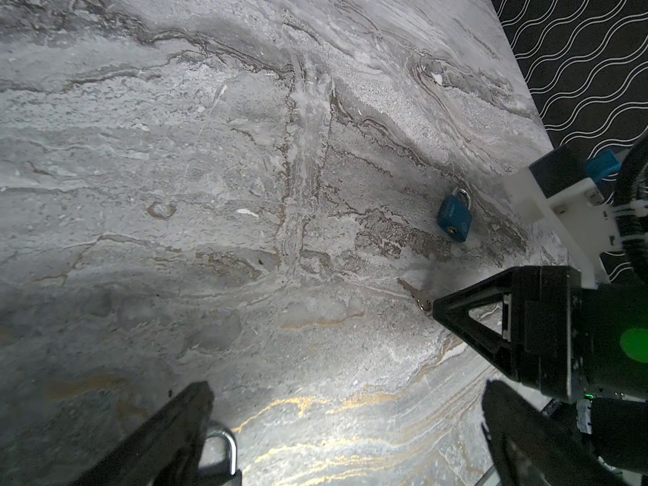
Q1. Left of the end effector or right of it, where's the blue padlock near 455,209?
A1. right

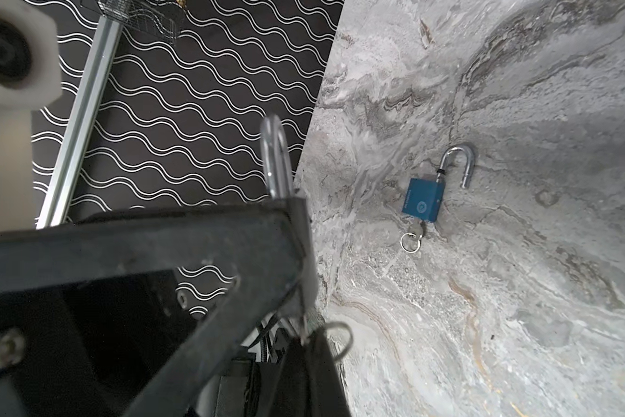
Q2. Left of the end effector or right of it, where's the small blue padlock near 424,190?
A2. right

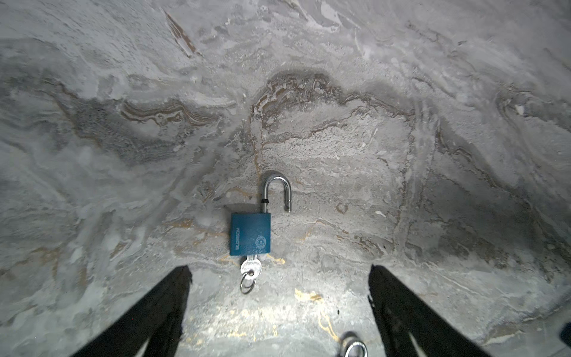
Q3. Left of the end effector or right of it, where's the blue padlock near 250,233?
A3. left

